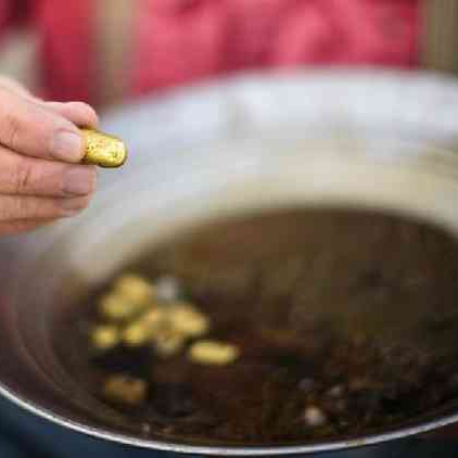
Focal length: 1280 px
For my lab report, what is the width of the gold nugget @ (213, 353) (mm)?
about 10 mm
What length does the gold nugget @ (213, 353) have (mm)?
about 21 mm
